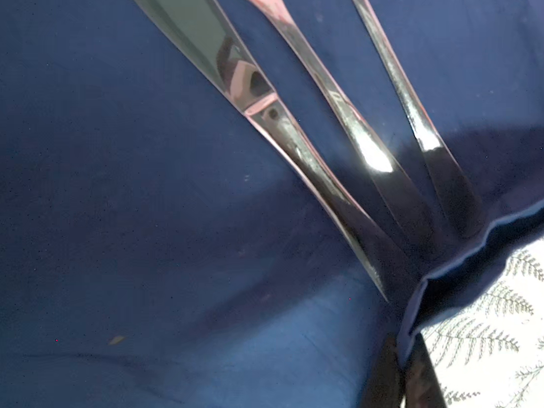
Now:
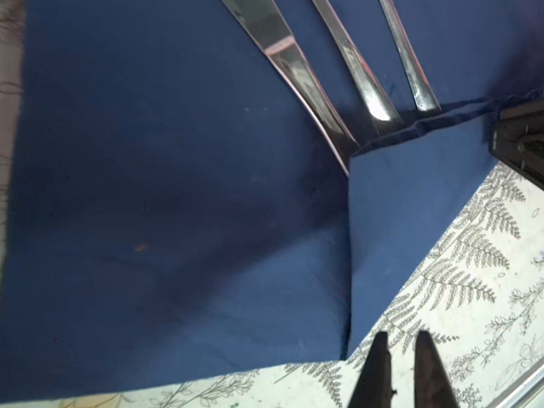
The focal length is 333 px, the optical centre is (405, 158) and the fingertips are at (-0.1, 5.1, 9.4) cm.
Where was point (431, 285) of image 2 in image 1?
[447, 341]
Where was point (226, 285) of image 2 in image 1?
[212, 371]
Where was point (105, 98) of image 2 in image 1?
[62, 184]
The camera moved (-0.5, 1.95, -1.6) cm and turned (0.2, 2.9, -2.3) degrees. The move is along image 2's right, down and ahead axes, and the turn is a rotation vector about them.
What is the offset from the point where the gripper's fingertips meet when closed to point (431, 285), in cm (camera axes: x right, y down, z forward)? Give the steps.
Match in image 1: (447, 341)
Lens distortion: small
Without the rotation = (447, 341) rotated by (-0.2, -2.9, 2.3) degrees = (423, 343)
Shift in y = 343 - 285 = 58 px
Pixels from centre = 343 - 158 = 185 px
Depth = (focal length × move down - pixels from centre × move ahead) / shift = (333 × 1.95 - 185 × (-1.6)) / 58 = (649.35 - (-296)) / 58 = 945.35 / 58 = 16.3 cm
Right of the camera ≈ 1.3 cm
Down from the camera ≈ 5.8 cm
Offset = (right, down, depth) - fingertips = (1.3, 5.8, 16.3) - (-0.1, 5.1, 9.4) = (1.4, 0.7, 6.9) cm
Would closing now pinch that exact spot? no
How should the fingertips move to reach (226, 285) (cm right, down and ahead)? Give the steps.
Match in image 1: (212, 371)
Lens distortion: small
Without the rotation = (212, 371) rotated by (-0.2, -2.9, 2.3) degrees = (179, 371)
Shift in y = 371 - 285 = 86 px
Pixels from centre = 371 - 158 = 213 px
Depth = (focal length × move down - pixels from centre × move ahead) / shift = (333 × 1.95 - 213 × (-1.6)) / 86 = (649.35 - (-340.8)) / 86 = 990.15 / 86 = 11.5 cm
Right of the camera ≈ -6.2 cm
Down from the camera ≈ 4.1 cm
Offset = (right, down, depth) - fingertips = (-6.2, 4.1, 11.5) - (-0.1, 5.1, 9.4) = (-6.1, -1.0, 2.1) cm
Would closing now pinch that exact spot? no
